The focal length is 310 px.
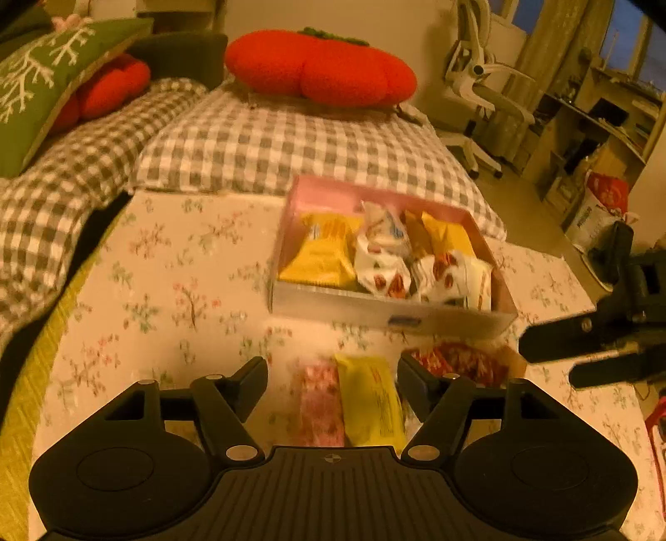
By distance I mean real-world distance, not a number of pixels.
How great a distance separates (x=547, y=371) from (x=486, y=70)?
1.454 m

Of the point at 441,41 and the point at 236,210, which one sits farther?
the point at 441,41

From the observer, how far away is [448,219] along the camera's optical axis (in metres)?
0.418

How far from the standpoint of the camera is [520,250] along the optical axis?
0.465 meters

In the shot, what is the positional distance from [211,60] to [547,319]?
2.760ft

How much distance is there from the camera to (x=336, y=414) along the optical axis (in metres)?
0.204

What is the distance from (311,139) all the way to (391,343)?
11.47 inches

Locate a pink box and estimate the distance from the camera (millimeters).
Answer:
(316, 194), 395 millimeters

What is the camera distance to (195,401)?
0.264 ft

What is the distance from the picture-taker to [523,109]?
1.218 meters

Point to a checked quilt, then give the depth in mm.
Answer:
(267, 142), 372 mm

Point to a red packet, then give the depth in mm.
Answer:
(454, 362), 252 mm

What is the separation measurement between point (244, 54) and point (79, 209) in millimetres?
351

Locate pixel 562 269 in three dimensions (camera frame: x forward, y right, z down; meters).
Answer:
(0.475, 0.437, -0.034)

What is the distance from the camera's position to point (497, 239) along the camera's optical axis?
47.7 centimetres

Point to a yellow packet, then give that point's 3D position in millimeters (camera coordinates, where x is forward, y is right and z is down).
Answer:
(373, 400), at (202, 27, 77)

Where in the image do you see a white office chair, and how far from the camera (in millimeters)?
(483, 88), 1216 millimeters

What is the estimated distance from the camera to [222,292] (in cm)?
28.1

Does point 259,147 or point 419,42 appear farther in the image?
point 419,42

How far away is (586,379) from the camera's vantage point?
0.130 meters

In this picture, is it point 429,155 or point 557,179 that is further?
point 557,179

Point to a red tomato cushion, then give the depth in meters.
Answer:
(321, 69), 0.380 meters

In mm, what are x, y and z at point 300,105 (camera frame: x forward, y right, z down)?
(448, -55, -298)
